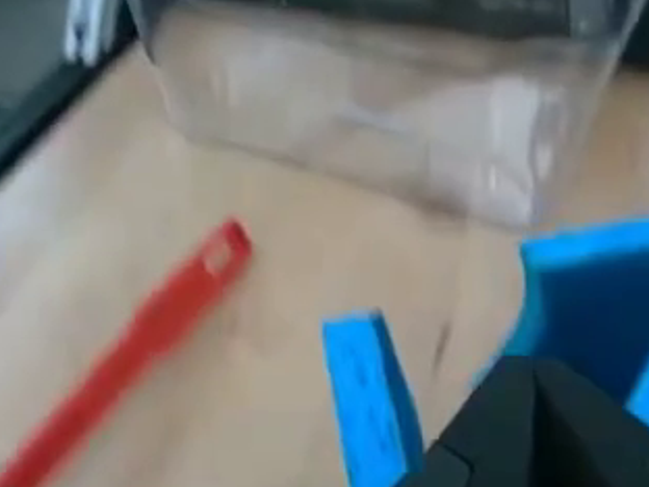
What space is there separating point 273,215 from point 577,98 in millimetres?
222

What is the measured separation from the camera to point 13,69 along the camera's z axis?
45.8cm

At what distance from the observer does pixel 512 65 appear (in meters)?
0.459

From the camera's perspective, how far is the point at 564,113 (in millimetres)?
416

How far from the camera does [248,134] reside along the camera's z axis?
0.392 metres

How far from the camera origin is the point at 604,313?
18.9 cm

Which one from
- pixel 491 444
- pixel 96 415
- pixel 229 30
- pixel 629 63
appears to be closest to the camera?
pixel 491 444

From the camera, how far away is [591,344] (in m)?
0.195

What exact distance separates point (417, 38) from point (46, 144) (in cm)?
25.2

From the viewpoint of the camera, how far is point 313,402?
0.270 metres

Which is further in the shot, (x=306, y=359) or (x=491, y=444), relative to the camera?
(x=306, y=359)

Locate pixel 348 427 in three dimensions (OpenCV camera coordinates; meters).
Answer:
(0.005, 0.040, 0.147)

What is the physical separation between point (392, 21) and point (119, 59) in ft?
0.612

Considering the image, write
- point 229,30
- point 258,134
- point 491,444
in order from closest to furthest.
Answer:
point 491,444, point 229,30, point 258,134

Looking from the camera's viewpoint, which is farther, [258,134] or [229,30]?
[258,134]

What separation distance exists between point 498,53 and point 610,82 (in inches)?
3.26

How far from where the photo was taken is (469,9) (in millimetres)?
479

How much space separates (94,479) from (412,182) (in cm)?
20.8

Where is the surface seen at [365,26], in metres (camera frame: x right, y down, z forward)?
(0.031, -0.159, 0.503)

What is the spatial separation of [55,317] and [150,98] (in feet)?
0.566

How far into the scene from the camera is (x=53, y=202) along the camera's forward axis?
1.193 feet

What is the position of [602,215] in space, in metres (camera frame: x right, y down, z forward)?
(0.151, -0.016, 0.350)
